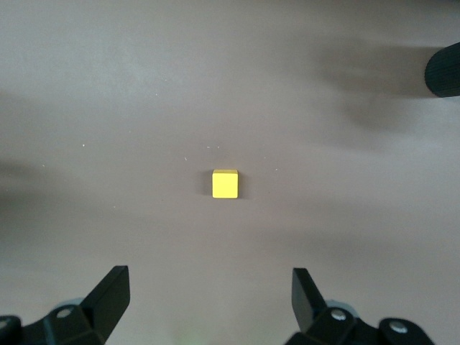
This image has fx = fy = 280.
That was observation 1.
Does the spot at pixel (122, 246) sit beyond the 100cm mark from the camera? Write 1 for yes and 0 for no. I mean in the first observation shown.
0

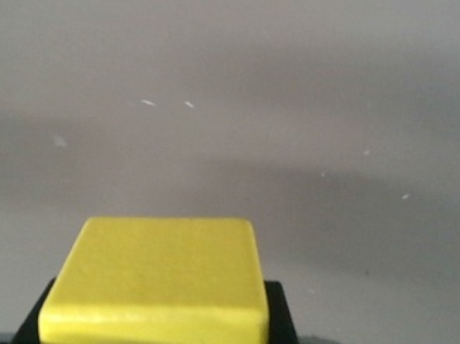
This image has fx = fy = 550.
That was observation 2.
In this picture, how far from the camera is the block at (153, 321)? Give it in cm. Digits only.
11.9

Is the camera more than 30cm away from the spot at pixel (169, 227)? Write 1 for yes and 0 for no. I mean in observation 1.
1

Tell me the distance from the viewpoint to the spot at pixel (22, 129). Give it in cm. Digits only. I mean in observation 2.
29.4

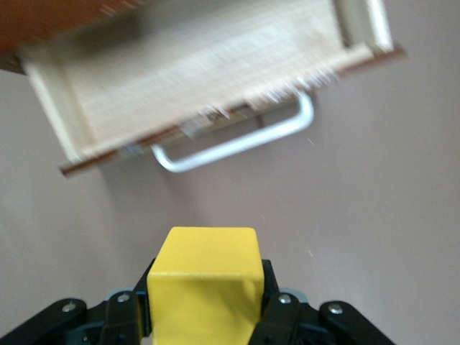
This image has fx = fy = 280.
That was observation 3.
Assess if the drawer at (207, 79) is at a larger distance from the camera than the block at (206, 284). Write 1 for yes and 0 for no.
1

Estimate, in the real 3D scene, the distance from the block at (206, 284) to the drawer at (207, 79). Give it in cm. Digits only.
23.6

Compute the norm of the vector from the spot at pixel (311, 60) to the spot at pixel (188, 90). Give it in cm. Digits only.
13.7

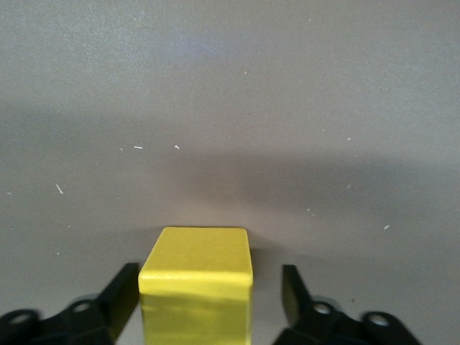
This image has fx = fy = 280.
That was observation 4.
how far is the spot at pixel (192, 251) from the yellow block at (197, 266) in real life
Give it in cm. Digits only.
1.4

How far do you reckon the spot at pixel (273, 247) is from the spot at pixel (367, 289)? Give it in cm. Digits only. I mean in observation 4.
6.7

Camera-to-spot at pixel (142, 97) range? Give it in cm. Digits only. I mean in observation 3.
30.3

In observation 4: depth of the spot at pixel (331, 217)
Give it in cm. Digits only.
16.3

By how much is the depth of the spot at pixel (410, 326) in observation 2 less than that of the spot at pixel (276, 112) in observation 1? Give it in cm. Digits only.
21.9

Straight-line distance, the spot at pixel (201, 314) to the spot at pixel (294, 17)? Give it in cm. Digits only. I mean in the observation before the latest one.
29.3

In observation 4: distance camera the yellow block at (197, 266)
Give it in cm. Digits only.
12.7

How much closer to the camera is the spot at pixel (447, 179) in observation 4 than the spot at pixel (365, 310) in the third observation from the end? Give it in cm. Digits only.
18.8

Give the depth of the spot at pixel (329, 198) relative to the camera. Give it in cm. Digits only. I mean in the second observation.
31.5

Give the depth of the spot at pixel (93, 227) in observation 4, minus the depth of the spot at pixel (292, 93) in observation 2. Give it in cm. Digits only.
-12.3

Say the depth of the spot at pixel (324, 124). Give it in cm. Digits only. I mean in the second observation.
29.7

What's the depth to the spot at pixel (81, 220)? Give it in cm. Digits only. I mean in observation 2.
31.7

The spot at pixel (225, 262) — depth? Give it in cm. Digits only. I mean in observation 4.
13.1

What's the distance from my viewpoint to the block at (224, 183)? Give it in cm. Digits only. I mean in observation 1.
54.7

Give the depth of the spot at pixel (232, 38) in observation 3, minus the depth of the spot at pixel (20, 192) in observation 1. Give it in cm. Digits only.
-32.0

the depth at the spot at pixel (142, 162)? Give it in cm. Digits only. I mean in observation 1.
59.5

